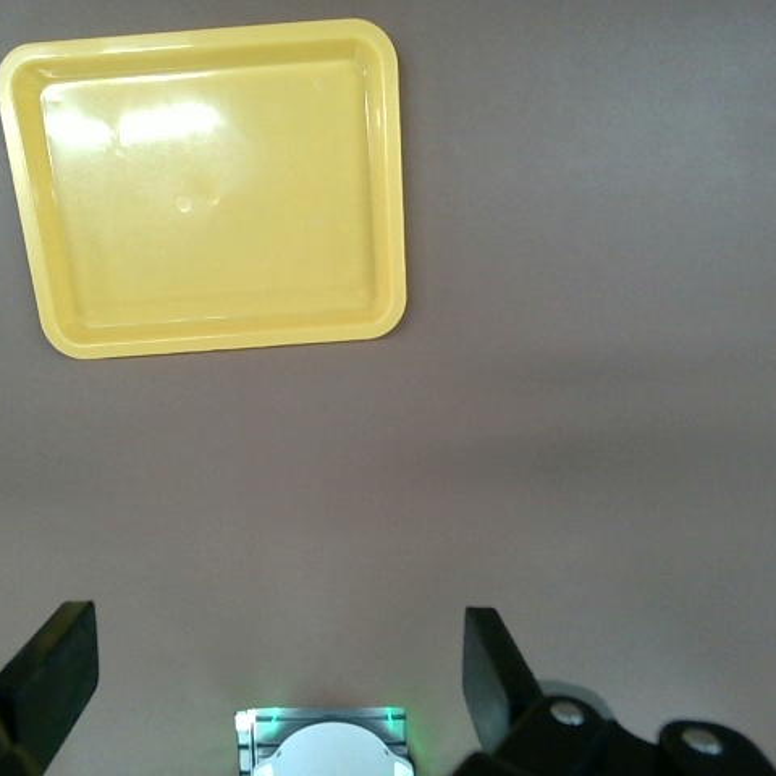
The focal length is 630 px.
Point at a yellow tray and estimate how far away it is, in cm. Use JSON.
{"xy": [210, 177], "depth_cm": 56.4}
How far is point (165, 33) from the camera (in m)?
0.532
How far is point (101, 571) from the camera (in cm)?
67.0
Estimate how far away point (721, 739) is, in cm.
9.5
